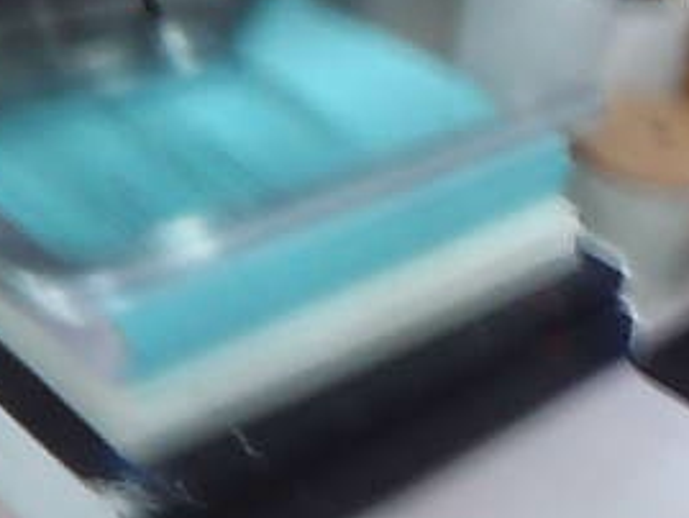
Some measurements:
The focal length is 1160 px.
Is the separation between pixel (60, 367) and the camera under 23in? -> Yes.
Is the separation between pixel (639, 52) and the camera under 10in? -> No.
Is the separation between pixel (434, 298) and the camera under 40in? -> Yes.
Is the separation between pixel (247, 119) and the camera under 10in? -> No.
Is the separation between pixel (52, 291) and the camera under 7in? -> No.
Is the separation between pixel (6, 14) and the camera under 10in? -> No.
